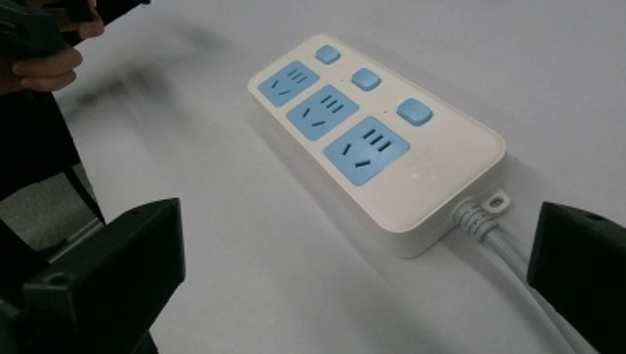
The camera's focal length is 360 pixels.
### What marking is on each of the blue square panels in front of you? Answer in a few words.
Dark socket slots

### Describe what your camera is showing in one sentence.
A white power strip with blue sockets and switches lies on a pale surface between two dark gripper fingers, with part of a person's hand at the top left.

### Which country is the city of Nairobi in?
Nairobi is in Kenya.

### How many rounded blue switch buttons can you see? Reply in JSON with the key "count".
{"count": 3}

### I'm checking: point (85, 14) further than 30 inches from the camera?
No.

